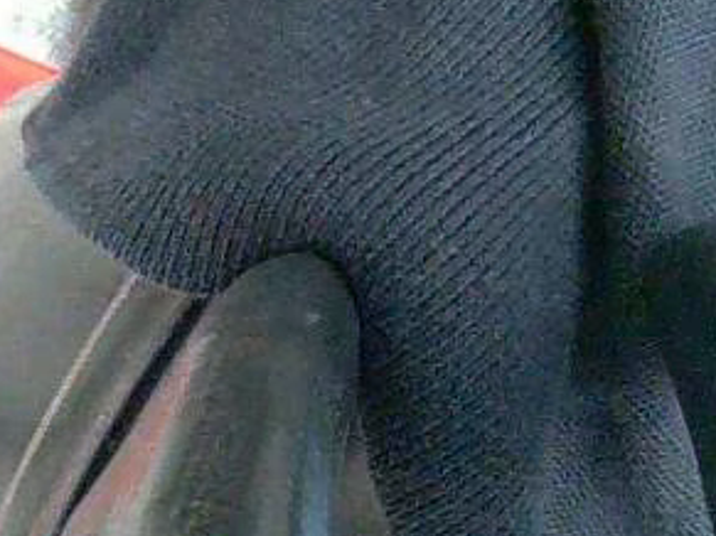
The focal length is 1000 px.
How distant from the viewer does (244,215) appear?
0.10 meters

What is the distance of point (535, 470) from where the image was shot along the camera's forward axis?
0.311ft

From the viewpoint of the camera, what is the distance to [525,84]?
94 mm

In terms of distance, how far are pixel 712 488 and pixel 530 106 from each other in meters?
0.04

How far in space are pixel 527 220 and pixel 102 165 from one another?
0.148ft

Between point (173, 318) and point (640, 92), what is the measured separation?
0.165 ft

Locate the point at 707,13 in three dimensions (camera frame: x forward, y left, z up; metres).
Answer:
(0.098, -0.035, 0.025)

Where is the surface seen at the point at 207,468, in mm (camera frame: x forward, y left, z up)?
(64, 9, -13)

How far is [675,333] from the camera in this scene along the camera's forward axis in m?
0.10

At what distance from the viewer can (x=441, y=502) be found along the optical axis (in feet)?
0.30

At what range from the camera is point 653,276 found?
3.90 inches

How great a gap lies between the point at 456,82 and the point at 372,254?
1.8 centimetres

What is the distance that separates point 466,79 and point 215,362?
3.7 cm

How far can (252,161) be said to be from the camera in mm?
95

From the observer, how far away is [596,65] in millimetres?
97

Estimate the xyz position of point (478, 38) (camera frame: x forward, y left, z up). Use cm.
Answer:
(9.4, -1.2, 2.2)

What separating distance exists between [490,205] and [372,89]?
0.051 feet

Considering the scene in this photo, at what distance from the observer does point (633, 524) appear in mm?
108
